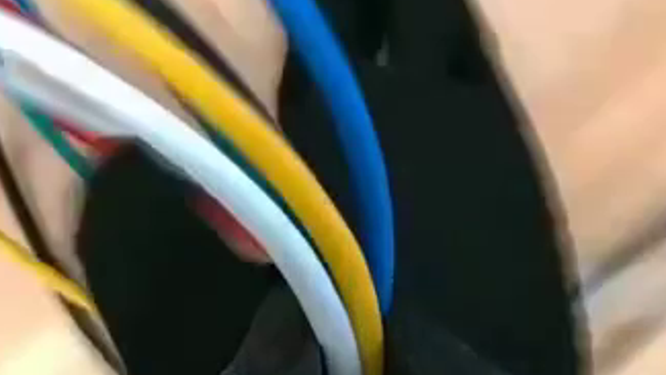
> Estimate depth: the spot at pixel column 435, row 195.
around 0.19 metres
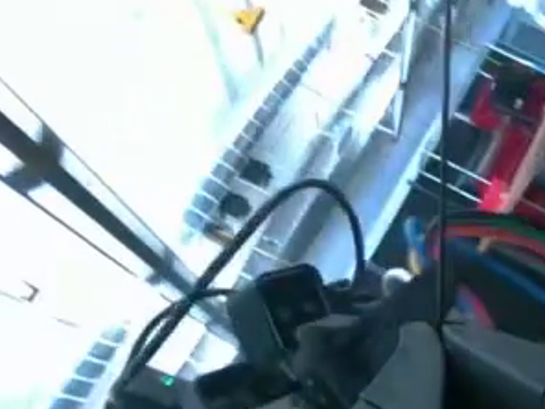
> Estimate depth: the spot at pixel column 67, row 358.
around 3.91 metres
